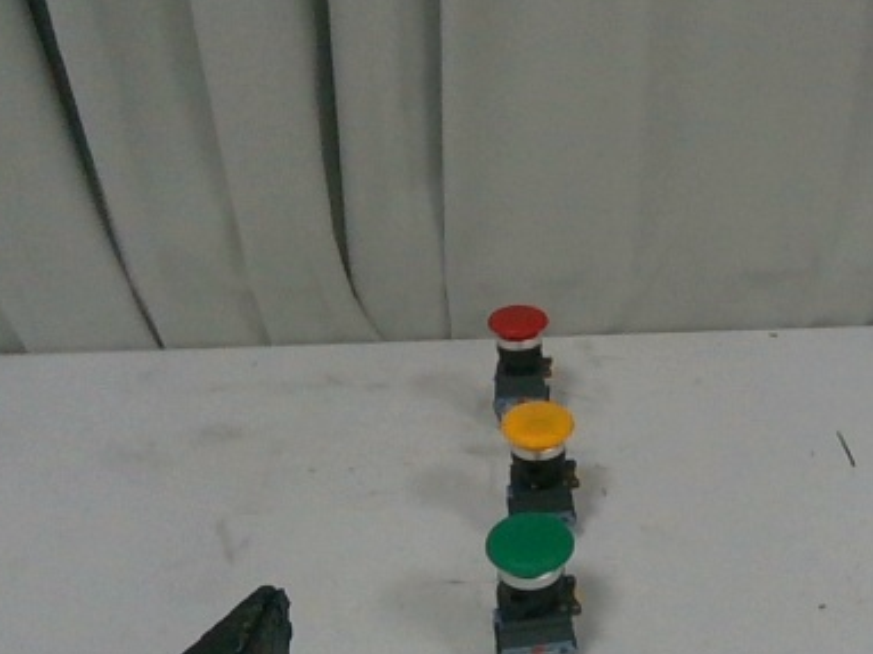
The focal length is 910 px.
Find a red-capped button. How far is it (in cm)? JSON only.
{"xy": [520, 320], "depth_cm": 57.3}
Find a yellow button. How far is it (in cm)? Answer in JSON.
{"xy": [536, 427], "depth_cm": 47.4}
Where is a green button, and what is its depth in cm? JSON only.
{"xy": [532, 545], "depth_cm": 39.5}
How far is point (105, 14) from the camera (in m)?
0.562
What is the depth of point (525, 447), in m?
0.466
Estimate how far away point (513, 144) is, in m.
0.604
